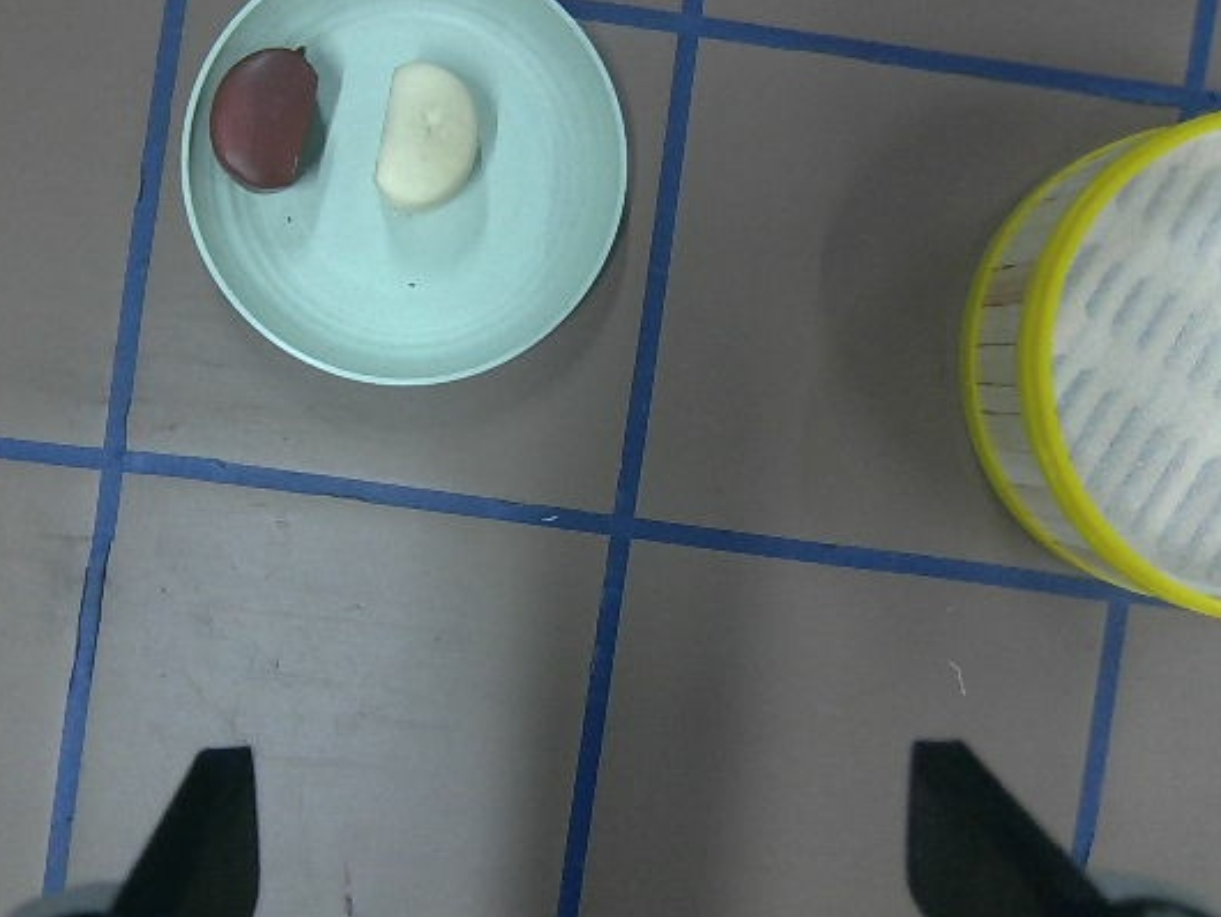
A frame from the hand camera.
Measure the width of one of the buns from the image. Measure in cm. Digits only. 4
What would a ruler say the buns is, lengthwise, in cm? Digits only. 6
